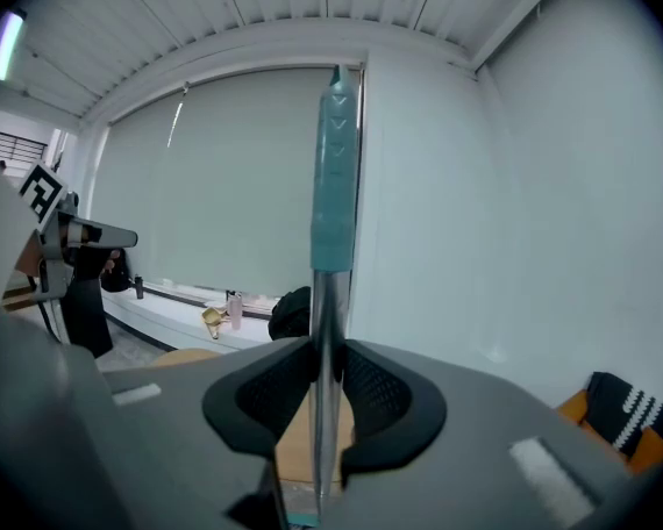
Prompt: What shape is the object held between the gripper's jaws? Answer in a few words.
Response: Long and thin

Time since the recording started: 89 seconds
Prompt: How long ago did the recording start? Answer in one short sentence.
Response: The recording started 89 seconds ago.

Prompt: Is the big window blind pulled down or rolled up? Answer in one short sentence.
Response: The blind is pulled down.

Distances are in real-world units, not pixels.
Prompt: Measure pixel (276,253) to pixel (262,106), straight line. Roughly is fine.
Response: about 46 inches

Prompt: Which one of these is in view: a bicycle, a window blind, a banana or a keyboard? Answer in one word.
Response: Blind

